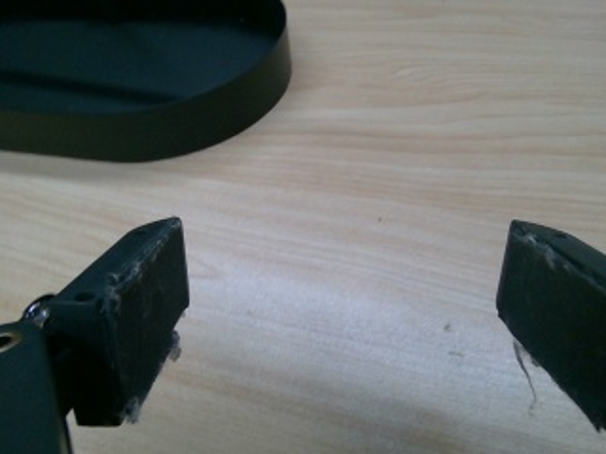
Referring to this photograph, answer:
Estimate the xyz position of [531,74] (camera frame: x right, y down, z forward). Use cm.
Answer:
(12.8, -8.5, 22.7)

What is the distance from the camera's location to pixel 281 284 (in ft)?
0.502

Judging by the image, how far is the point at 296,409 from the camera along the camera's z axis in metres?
0.124

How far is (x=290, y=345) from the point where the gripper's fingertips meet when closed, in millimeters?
44

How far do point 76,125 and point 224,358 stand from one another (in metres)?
0.131

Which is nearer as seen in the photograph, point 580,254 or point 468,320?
point 580,254

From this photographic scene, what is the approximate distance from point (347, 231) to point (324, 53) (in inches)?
5.68

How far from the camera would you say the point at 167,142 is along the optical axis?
7.76 inches

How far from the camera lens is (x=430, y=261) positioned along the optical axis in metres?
0.154

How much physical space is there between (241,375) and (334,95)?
0.159 metres

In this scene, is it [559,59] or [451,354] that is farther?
[559,59]

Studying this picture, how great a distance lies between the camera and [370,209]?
173 millimetres

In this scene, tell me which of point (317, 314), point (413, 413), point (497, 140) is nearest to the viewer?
point (413, 413)

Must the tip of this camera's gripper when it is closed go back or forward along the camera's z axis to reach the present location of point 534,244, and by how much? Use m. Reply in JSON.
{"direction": "back", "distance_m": 0.030}

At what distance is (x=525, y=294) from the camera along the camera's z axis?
0.086 meters

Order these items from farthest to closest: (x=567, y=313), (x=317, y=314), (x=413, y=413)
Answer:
(x=317, y=314) > (x=413, y=413) > (x=567, y=313)

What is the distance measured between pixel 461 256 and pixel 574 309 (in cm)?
8.3

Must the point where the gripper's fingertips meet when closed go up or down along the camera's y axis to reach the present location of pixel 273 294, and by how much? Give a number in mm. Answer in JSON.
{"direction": "down", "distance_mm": 18}

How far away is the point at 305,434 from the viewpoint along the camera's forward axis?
120mm

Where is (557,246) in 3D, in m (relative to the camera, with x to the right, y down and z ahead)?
(0.049, 0.004, 0.078)

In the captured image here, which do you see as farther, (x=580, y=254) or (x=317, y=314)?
(x=317, y=314)

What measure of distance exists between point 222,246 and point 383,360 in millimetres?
76

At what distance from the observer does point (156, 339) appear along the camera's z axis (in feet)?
0.267

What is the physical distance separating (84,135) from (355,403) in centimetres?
16.9

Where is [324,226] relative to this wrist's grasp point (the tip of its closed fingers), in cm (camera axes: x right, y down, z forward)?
(-0.1, -0.7, 5.7)

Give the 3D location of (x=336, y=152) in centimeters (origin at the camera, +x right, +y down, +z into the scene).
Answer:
(1.6, -3.6, 19.8)

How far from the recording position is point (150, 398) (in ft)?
0.427
